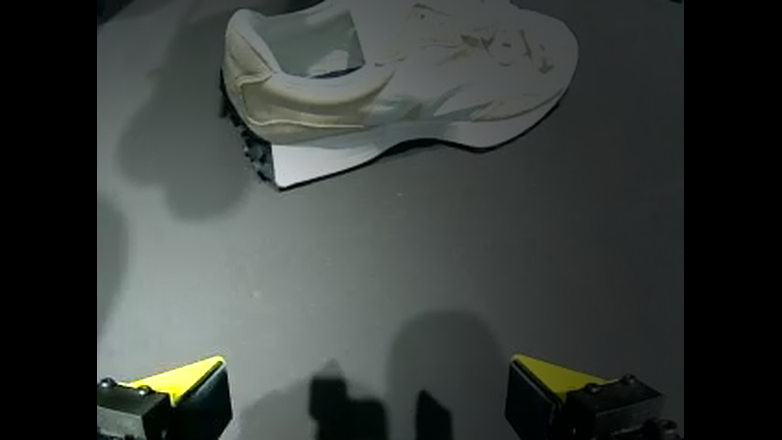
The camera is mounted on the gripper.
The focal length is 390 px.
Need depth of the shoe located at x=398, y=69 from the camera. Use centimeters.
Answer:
22.1 cm
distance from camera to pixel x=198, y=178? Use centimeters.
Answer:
28.0 cm
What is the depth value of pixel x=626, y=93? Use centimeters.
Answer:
33.7 cm
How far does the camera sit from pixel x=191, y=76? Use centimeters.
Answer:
32.7 cm
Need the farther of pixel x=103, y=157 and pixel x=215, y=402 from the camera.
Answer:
pixel x=103, y=157
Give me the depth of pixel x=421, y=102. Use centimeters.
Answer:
24.6 cm
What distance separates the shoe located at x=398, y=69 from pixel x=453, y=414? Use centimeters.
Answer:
21.3 cm
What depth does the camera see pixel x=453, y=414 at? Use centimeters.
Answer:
21.8 cm
